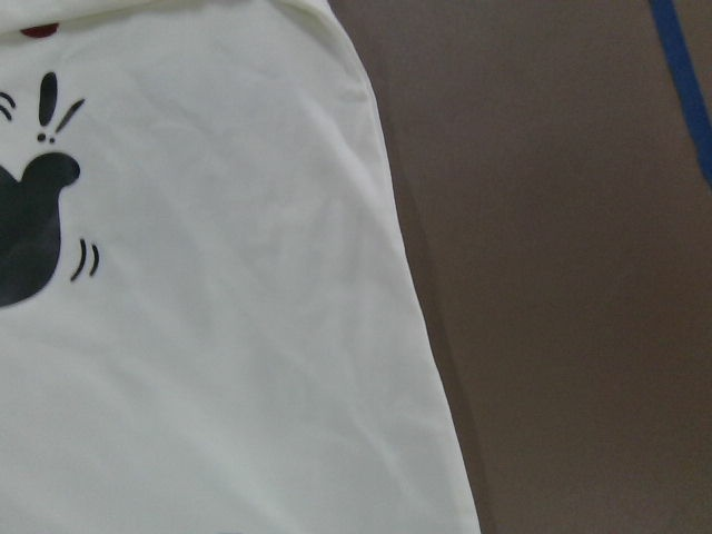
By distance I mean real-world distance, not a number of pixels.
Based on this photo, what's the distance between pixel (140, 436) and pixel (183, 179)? roughly 4.9 inches
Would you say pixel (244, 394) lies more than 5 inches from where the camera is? yes
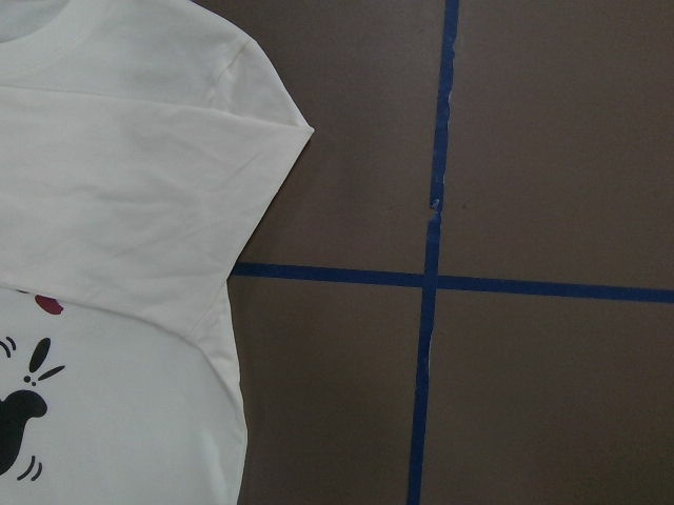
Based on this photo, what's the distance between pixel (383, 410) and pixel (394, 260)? roughly 4.4 inches
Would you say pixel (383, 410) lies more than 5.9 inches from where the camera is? yes
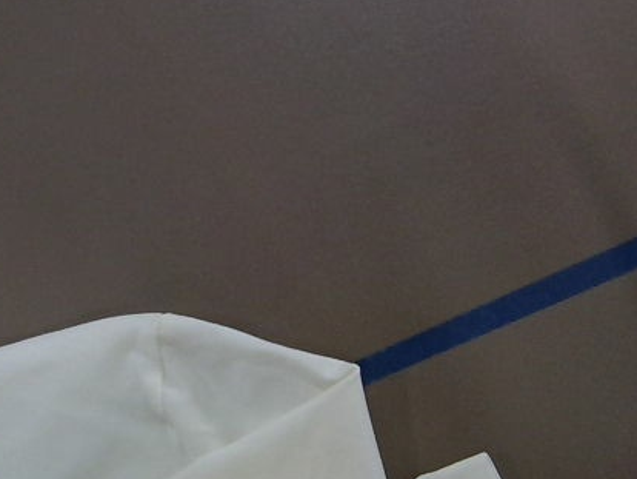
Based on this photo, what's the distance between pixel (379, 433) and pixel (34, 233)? roughly 6.4 inches
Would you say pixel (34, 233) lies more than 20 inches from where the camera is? no
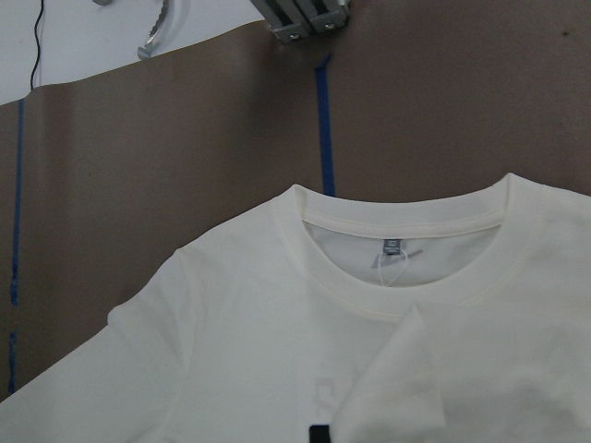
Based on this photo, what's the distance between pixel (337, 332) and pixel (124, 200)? roughly 10.5 inches
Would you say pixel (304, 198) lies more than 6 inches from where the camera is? yes
